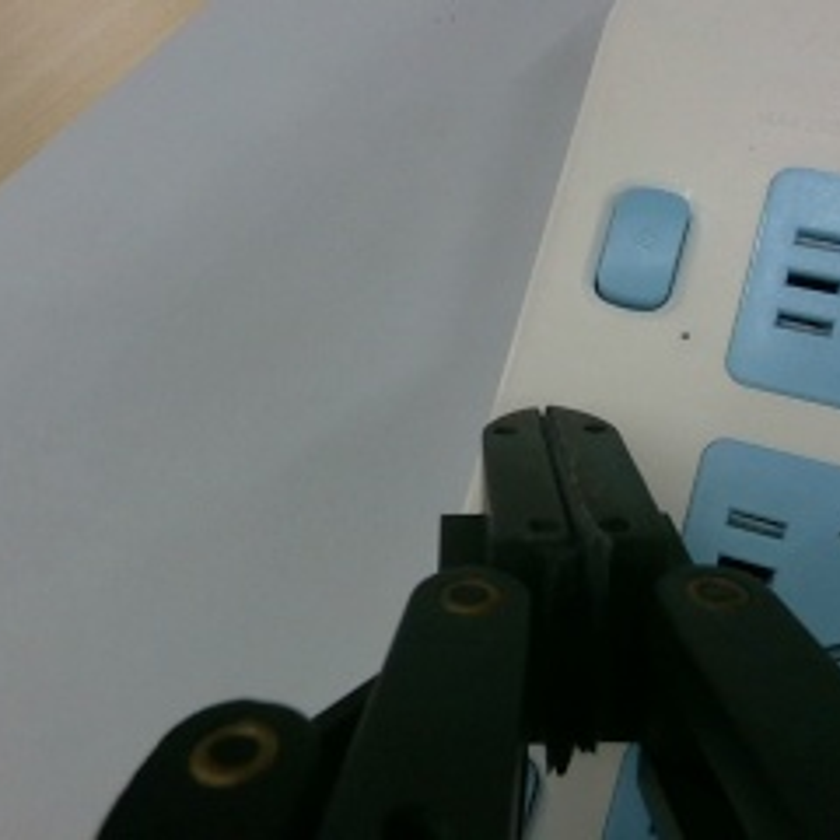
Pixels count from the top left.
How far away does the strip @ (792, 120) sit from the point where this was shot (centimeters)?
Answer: 11.5 centimeters
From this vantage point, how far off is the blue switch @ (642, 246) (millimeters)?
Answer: 114 millimeters
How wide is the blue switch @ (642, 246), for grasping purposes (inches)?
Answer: 0.5 inches
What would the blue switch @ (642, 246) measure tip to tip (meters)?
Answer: 0.019 meters
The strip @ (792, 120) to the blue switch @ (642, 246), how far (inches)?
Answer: 1.2 inches
